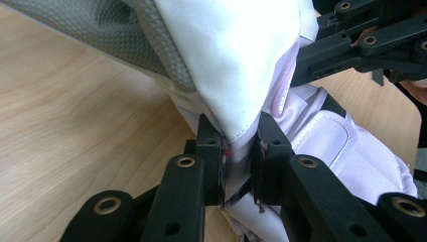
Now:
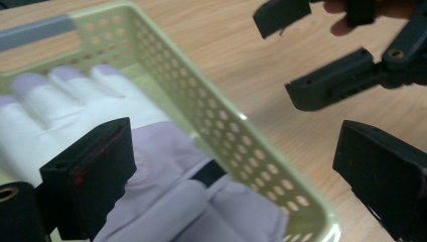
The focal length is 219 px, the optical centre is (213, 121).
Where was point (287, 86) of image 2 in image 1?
moved
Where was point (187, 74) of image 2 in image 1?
out of view
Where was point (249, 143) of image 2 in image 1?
out of view
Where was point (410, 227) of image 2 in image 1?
on the gripper
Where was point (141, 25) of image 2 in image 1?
out of view
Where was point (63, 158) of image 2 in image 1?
on the gripper
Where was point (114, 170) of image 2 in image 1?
on the gripper
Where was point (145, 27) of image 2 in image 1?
out of view
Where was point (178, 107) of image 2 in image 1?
out of view
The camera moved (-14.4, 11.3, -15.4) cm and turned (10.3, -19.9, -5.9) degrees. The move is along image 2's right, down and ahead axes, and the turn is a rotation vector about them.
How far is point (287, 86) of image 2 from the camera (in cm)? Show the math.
Same point in image 1: it moved, so can't triangulate
Depth ≈ 11.6 cm
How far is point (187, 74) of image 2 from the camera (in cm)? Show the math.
Same point in image 1: out of view, so can't triangulate
Depth ≈ 20.5 cm
